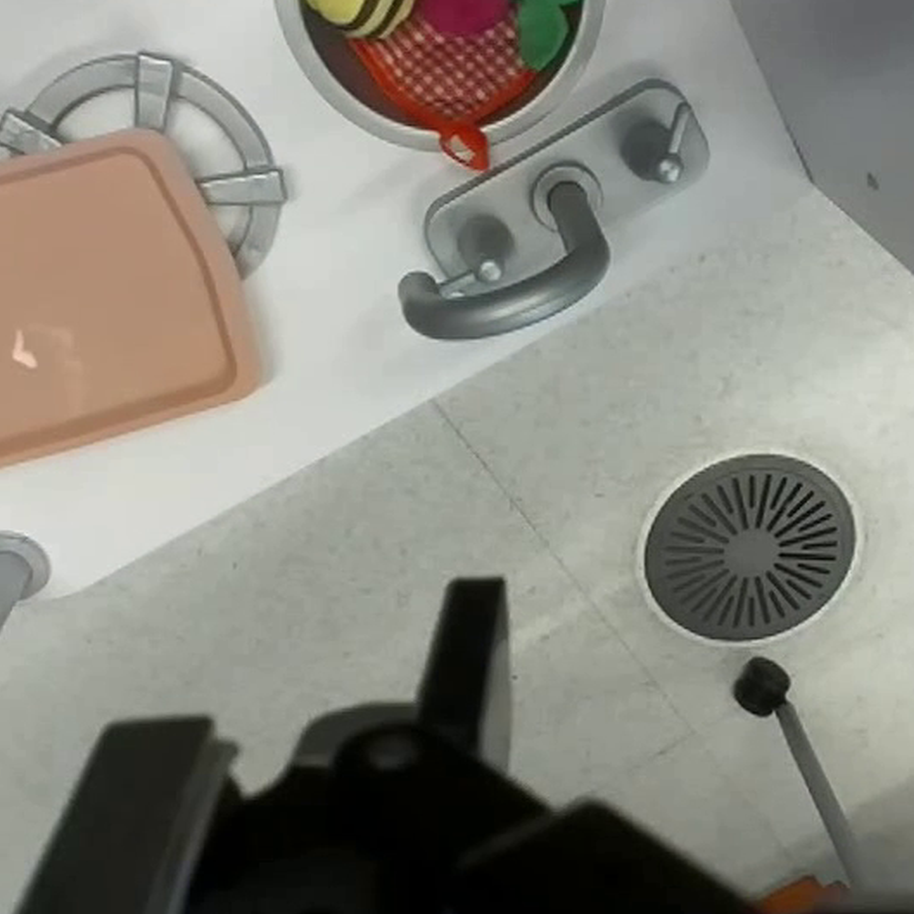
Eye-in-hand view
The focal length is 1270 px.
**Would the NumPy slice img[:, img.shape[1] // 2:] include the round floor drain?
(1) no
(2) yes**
(2)

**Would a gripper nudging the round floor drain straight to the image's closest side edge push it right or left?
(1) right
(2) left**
(1)

